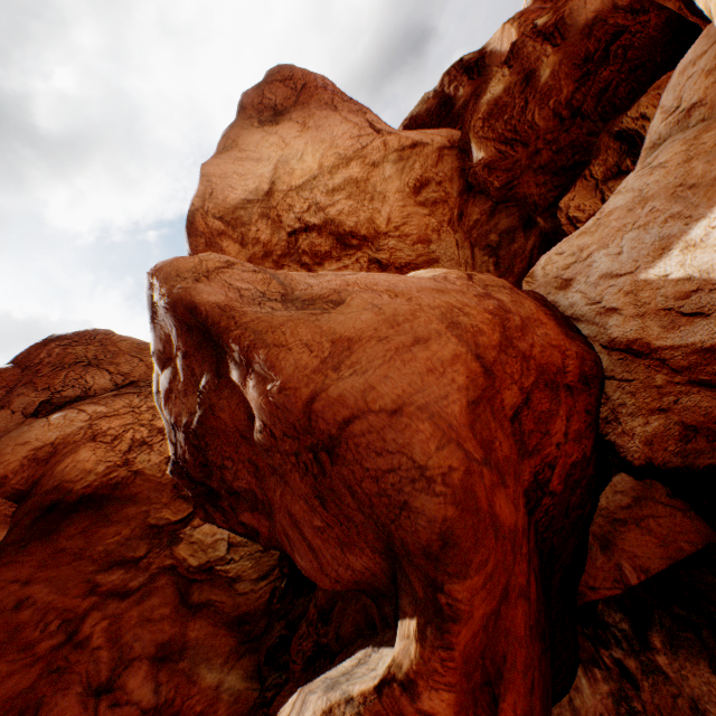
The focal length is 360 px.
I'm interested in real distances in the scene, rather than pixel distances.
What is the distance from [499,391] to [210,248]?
1842cm

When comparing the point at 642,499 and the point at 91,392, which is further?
the point at 91,392

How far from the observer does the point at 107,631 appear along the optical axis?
32.3ft

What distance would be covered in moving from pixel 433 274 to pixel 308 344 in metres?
4.73

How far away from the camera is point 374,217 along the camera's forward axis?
59.6 feet

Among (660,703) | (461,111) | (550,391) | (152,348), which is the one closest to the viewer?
(550,391)

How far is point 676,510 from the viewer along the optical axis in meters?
8.67

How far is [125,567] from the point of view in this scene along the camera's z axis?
10.9 metres

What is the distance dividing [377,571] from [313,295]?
4303 millimetres

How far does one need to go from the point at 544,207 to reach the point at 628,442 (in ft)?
47.3

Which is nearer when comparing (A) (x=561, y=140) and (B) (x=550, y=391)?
(B) (x=550, y=391)

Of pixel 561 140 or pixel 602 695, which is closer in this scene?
pixel 602 695

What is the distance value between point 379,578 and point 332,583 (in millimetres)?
744

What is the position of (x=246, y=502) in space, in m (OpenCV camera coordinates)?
(-1.98, 2.58, 6.37)

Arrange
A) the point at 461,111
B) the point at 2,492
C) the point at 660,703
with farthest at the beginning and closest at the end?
the point at 461,111
the point at 2,492
the point at 660,703

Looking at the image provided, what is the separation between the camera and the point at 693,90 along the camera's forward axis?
7.34 meters

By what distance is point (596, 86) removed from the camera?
14.8 metres

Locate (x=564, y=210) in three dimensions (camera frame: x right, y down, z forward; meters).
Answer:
(8.99, -6.41, 15.59)

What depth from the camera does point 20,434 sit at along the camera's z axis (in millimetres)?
14117

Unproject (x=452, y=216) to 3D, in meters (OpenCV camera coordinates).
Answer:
(4.90, -7.34, 18.56)

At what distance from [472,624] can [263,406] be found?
3.44 m

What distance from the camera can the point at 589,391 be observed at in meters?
8.07

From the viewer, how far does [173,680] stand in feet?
31.4
